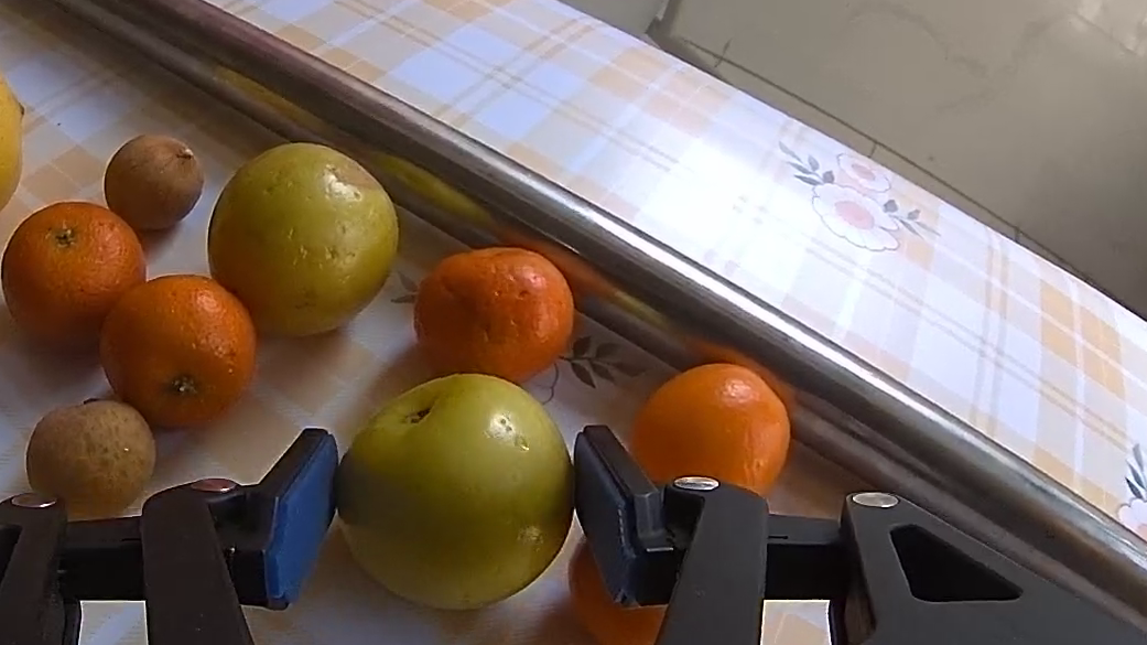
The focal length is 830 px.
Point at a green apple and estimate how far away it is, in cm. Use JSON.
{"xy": [456, 490], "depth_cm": 12.3}
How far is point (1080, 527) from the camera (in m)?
0.167
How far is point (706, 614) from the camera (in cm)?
6.9
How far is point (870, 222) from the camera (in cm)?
28.9
